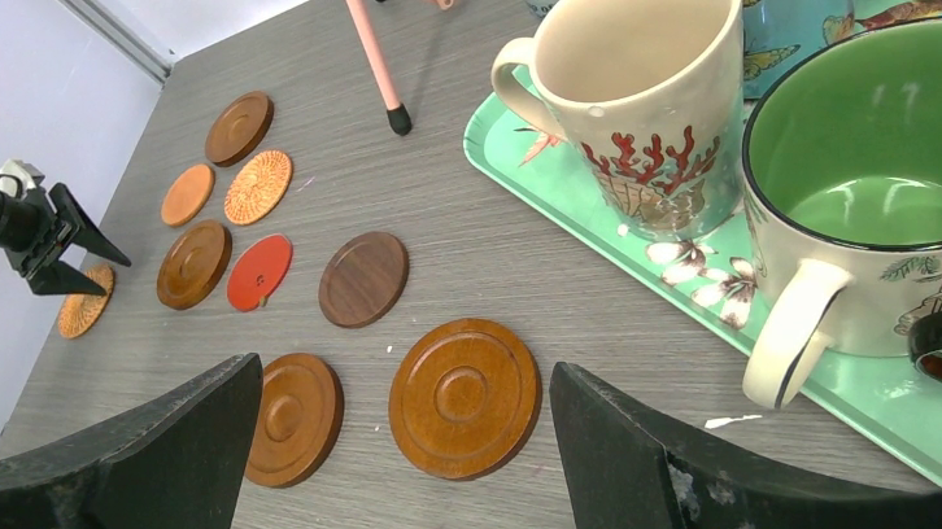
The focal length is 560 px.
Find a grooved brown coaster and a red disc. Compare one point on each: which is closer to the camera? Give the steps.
Grooved brown coaster: pixel (365, 276), depth ≈ 47.3 cm
Red disc: pixel (261, 266), depth ≈ 56.3 cm
Compare the depths: 47.3 < 56.3
Closer to the camera: grooved brown coaster
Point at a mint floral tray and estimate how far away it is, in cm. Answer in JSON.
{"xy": [899, 409], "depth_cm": 25.5}
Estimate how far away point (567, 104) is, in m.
0.257
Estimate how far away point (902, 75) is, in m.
0.231
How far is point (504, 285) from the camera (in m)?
0.403
